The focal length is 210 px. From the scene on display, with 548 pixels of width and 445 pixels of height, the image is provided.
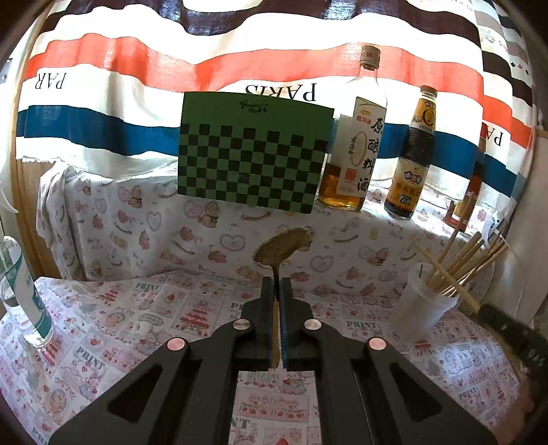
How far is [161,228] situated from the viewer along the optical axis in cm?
29.0

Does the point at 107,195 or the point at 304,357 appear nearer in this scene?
the point at 304,357

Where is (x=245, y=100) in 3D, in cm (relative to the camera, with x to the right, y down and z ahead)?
(-3.0, -13.9, 19.7)

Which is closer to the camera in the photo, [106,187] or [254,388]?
[254,388]

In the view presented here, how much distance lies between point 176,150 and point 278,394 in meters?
0.369

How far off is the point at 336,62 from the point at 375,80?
7.1cm

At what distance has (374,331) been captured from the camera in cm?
27.0

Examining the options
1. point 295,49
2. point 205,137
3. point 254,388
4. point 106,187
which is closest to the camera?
point 254,388

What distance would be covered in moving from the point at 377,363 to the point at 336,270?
27.4 centimetres

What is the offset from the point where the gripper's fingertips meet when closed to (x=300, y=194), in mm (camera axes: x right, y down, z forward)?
(33, -75, 117)

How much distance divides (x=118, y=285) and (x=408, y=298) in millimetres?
474

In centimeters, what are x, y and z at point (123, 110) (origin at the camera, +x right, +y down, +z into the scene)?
(-23.0, -18.3, 22.4)

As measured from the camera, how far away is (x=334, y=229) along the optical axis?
287mm

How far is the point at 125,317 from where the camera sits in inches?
8.86

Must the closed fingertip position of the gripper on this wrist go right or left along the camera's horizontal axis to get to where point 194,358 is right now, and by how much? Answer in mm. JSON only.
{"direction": "left", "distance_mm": 27}

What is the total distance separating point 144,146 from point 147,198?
89mm

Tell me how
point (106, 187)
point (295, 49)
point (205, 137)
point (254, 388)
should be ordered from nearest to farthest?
point (254, 388) < point (205, 137) < point (295, 49) < point (106, 187)

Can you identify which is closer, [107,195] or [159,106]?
[159,106]

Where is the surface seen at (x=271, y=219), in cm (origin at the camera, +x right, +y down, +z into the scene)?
(-0.2, -1.2, 28.0)

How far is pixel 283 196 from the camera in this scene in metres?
0.250

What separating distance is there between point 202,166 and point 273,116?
0.101 meters

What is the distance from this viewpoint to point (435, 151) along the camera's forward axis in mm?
266

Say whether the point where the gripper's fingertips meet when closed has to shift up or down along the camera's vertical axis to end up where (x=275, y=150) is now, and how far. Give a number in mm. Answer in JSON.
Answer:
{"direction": "up", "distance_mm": 122}

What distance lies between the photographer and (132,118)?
0.236 meters

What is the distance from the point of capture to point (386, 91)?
0.245 meters

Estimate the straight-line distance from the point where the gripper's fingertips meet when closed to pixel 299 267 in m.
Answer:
0.188

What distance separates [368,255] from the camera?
30.6cm
